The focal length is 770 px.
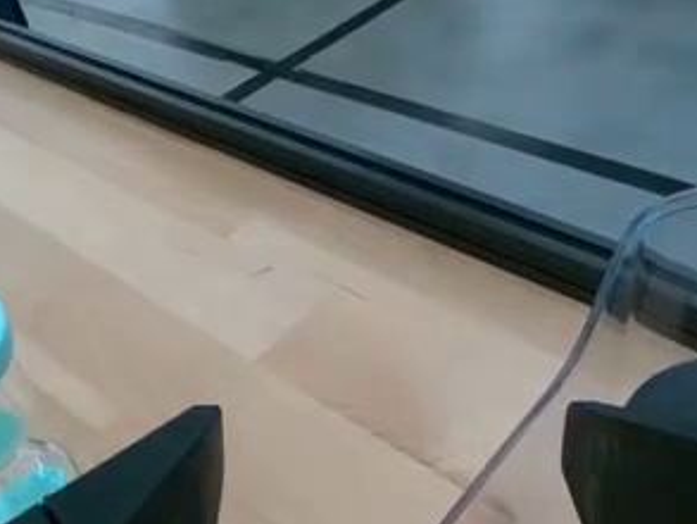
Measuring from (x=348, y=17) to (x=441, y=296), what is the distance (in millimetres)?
2421

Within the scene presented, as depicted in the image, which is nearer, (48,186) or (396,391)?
(396,391)

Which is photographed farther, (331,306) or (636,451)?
(331,306)

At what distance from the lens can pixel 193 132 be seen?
0.435m

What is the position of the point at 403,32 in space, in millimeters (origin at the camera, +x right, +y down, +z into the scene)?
(170, -716, 2481)

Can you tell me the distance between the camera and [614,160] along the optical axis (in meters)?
1.845

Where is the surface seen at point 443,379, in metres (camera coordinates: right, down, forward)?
(0.035, 0.044, 0.288)

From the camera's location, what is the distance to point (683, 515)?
7.8 centimetres

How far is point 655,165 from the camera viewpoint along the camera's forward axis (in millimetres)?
1823

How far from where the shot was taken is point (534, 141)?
193.9 centimetres

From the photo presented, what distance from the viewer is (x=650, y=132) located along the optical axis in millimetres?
1928

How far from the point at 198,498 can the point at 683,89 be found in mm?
2212

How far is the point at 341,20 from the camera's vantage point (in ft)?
8.510

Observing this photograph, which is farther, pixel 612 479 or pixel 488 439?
pixel 488 439

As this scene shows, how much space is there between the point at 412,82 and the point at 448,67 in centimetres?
12.4

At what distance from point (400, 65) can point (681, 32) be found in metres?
0.816

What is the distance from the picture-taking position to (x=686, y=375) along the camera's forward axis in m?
0.148

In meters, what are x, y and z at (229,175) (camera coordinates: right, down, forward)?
(-0.062, -0.045, 0.407)

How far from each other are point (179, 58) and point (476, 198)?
231.4 cm

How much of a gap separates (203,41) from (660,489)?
104.15 inches

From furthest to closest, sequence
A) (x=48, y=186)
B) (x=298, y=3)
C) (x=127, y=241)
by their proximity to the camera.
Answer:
(x=298, y=3) > (x=48, y=186) > (x=127, y=241)

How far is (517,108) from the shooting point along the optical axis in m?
2.065

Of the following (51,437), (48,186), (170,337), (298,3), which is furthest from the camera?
(298,3)
